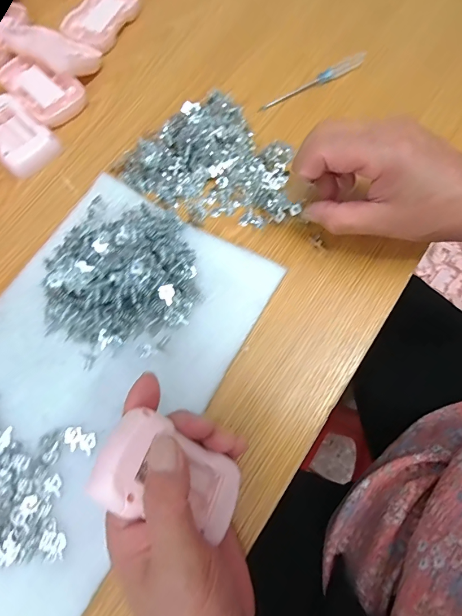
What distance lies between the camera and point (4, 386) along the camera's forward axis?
0.895 ft

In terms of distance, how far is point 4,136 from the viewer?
1.108 ft

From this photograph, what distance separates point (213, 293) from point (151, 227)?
7.3 centimetres

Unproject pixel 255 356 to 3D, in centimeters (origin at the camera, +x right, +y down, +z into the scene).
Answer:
(1.8, 3.7, 28.6)

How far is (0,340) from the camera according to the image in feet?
0.93

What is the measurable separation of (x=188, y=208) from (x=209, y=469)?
0.713ft

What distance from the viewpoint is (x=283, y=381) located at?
11.09 inches

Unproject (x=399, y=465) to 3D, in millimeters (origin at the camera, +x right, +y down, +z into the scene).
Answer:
(146, 137, 325)

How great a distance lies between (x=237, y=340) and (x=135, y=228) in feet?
0.40

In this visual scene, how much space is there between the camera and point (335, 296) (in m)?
0.30

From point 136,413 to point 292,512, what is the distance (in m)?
0.30

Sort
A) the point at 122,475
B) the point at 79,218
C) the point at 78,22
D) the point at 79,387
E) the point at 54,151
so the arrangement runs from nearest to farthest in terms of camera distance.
the point at 122,475, the point at 79,387, the point at 79,218, the point at 54,151, the point at 78,22

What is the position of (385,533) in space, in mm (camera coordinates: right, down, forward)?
(120, 176, 292)

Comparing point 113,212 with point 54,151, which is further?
point 54,151

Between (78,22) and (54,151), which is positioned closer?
(54,151)

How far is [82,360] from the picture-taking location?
277 mm

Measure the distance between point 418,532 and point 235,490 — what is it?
0.492 feet

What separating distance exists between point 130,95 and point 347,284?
0.29m

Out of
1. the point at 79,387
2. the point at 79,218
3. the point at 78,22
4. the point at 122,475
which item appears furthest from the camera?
the point at 78,22

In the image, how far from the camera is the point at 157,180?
13.04 inches

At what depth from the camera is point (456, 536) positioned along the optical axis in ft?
0.80

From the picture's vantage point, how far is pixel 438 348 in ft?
1.79

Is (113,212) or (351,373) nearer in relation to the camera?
(351,373)
